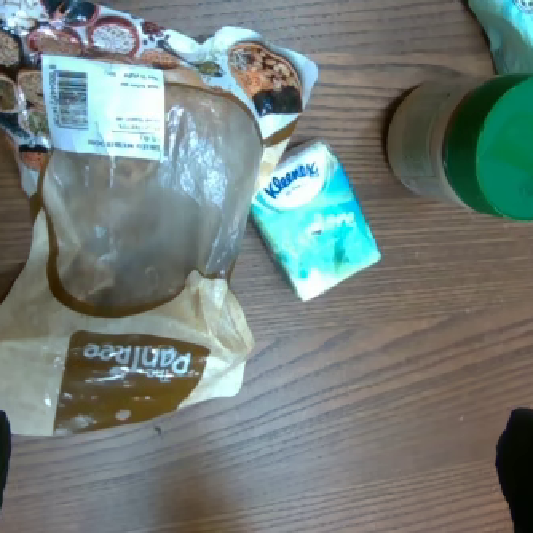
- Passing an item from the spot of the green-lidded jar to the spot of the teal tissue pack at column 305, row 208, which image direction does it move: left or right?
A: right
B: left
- B
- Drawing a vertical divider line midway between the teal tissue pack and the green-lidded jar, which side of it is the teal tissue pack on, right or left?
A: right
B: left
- B
